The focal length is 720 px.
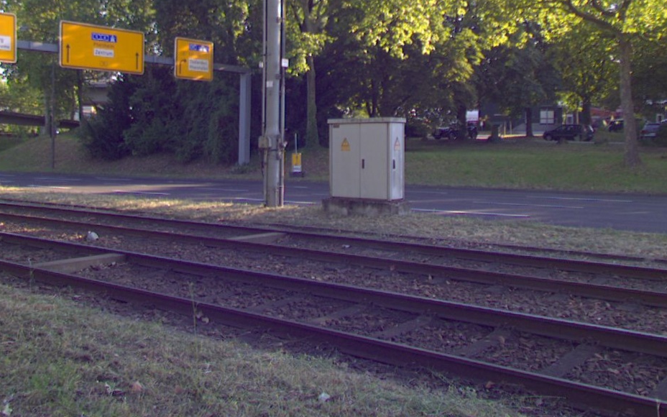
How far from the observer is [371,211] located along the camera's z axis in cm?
1312

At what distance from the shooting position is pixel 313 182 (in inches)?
1345

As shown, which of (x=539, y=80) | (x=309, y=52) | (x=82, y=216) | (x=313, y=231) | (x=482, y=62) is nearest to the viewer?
(x=313, y=231)

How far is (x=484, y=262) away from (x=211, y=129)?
33.8 m

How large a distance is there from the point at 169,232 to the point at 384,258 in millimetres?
4789

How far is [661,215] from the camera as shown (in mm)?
17747

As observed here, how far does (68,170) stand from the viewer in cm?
5003

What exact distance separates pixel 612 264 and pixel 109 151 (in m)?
44.0

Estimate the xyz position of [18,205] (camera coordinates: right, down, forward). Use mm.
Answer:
(-8375, -50, 18397)

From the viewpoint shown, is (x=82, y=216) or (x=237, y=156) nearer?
(x=82, y=216)

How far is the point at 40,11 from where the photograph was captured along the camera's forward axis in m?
50.9

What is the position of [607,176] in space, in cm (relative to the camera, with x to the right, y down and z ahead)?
(1065, -128, 2936)

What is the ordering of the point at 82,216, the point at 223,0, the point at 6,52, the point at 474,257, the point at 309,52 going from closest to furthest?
the point at 474,257
the point at 82,216
the point at 6,52
the point at 309,52
the point at 223,0

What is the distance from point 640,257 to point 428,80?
34.5 meters

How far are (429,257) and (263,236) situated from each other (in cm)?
288

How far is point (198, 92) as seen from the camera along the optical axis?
4556 cm

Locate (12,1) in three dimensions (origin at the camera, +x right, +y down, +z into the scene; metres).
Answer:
(-27.44, -17.05, 57.62)

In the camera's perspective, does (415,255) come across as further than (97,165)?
No

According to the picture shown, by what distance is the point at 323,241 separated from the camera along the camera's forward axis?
1162 centimetres

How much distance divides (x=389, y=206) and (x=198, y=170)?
31429 mm

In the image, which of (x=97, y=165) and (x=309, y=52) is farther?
(x=97, y=165)

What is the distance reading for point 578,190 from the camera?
89.3ft

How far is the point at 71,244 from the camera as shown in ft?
36.8
